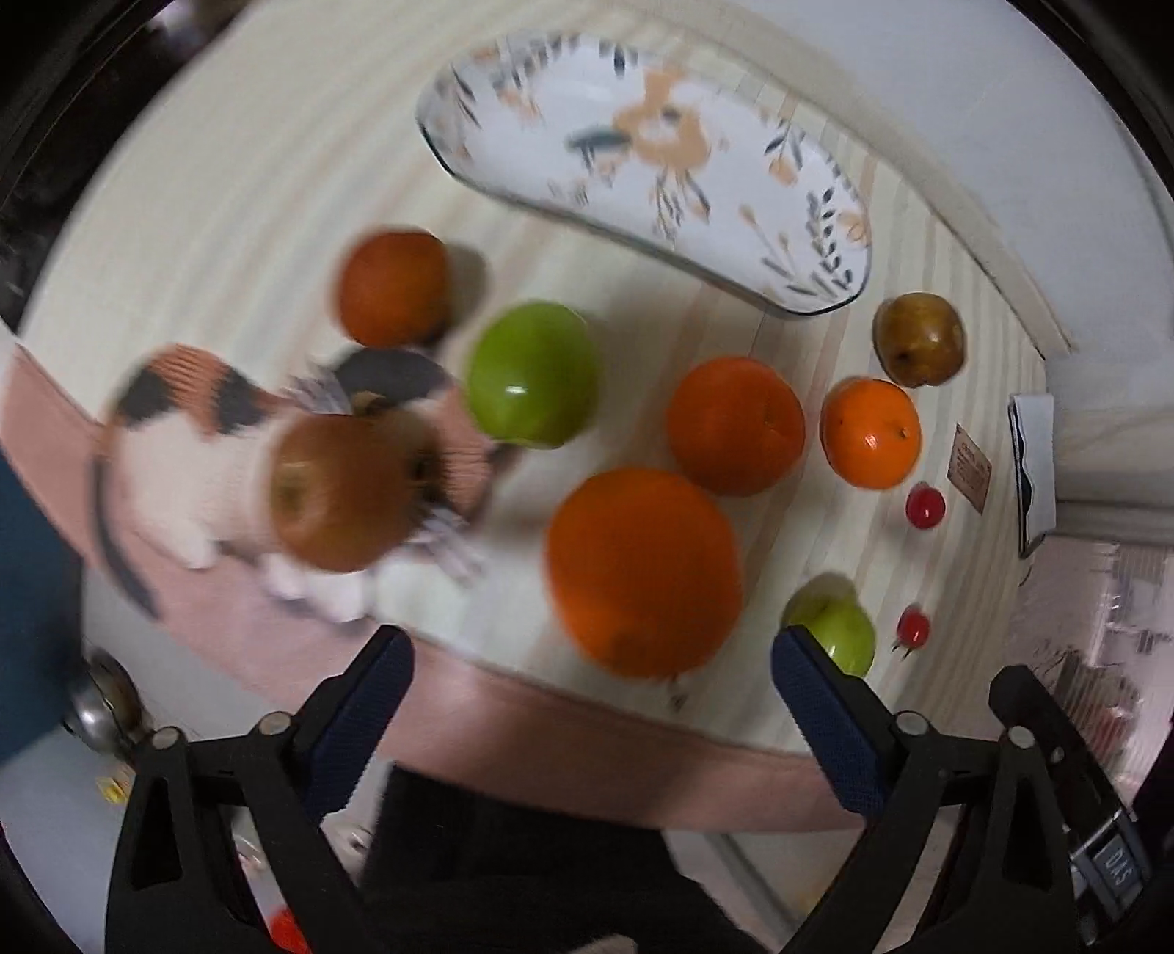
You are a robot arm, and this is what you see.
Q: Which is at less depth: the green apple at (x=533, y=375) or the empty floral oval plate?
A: green apple
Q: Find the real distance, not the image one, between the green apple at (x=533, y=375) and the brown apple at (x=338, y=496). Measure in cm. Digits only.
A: 7.7
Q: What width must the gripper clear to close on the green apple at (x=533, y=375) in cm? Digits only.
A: 5.1
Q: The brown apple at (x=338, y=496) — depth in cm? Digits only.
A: 13.1
